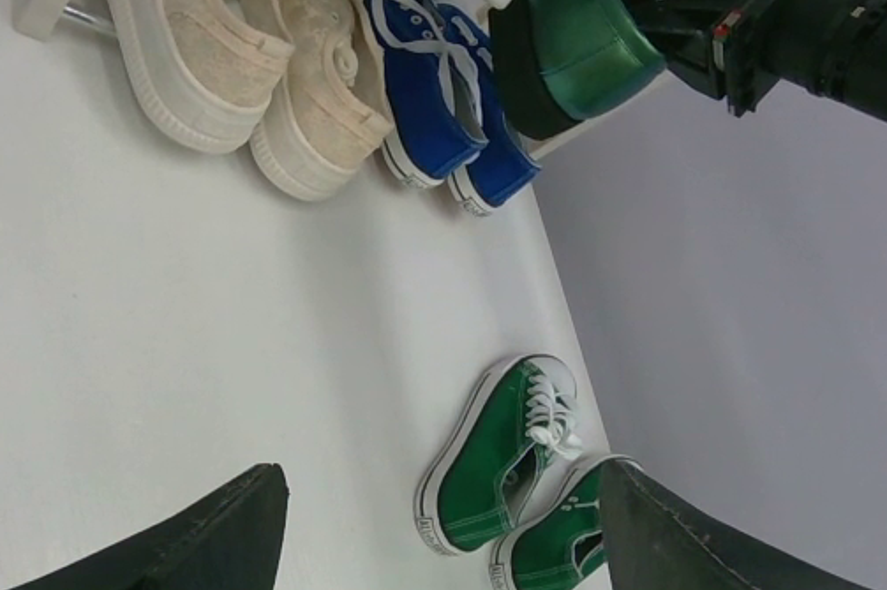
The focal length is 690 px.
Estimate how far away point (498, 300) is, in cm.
69.9
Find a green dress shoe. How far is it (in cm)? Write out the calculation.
Position in the image: (573, 57)
Edge pixels: (500, 89), (625, 6)
Size in pixels = sqrt((625 - 500)**2 + (89 - 6)**2) = 150 px
Real size ~ 9.2 cm
Distance from the camera = focal length * real size / size in pixels = 690 * 9.2 / 150 = 42.3 cm
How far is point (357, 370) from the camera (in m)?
0.525
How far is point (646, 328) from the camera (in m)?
0.803
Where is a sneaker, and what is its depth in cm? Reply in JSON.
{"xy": [515, 427], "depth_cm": 56.9}
